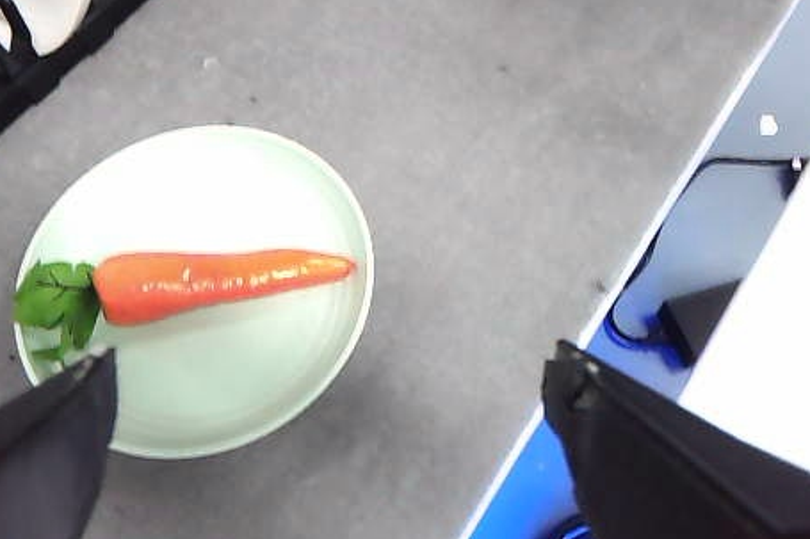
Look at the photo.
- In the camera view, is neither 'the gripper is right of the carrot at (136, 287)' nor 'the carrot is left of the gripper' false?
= yes
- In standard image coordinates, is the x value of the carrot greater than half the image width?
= no
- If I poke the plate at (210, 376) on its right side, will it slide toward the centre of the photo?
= no
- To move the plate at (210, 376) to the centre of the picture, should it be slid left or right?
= right
